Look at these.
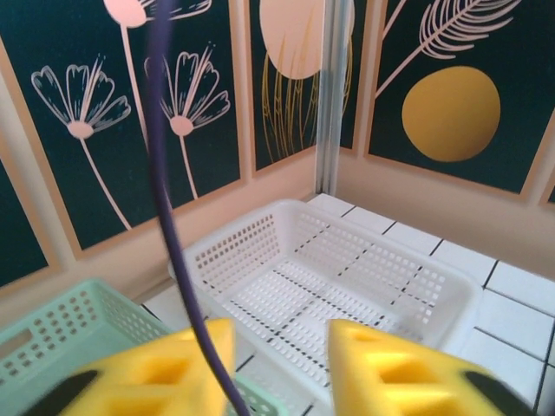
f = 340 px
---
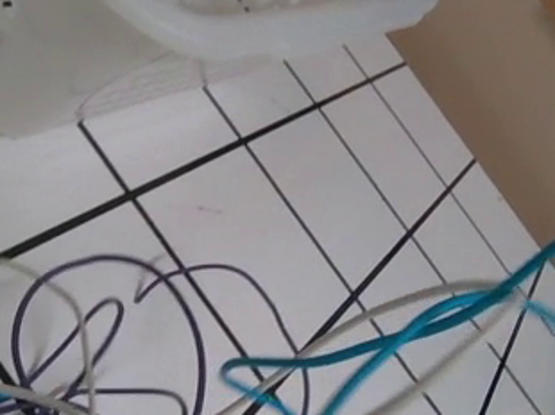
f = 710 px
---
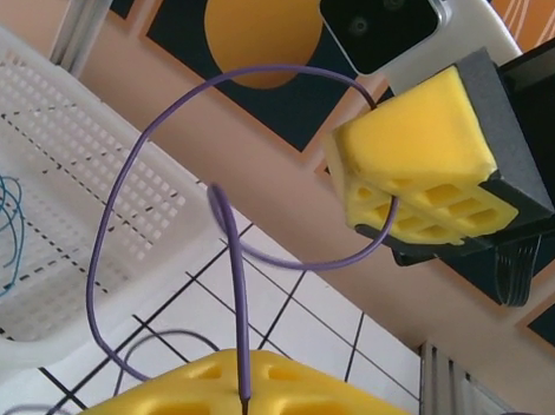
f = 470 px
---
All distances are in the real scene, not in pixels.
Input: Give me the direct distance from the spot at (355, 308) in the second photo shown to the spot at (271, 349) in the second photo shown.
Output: 7.8 centimetres
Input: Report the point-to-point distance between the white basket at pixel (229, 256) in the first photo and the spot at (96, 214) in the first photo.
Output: 20.4 centimetres
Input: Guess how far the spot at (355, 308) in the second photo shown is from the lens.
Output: 37.2 centimetres
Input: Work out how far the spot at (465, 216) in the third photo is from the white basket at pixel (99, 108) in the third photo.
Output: 39.2 centimetres
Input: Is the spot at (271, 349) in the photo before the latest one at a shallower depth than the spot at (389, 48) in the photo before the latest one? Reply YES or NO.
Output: YES
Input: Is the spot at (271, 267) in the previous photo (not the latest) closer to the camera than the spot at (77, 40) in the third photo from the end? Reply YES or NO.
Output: YES
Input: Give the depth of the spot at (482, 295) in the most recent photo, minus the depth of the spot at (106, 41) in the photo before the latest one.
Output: 47.7 centimetres
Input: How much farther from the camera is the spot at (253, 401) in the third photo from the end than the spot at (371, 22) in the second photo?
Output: 4.8 centimetres
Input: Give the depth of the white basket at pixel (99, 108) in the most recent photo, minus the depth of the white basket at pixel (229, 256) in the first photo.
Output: -10.2 centimetres
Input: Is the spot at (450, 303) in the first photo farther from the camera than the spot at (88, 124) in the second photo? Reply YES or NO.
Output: YES
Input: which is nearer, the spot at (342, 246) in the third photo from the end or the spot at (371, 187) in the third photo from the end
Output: the spot at (342, 246) in the third photo from the end
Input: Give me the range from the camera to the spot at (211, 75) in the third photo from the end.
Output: 54.5 centimetres
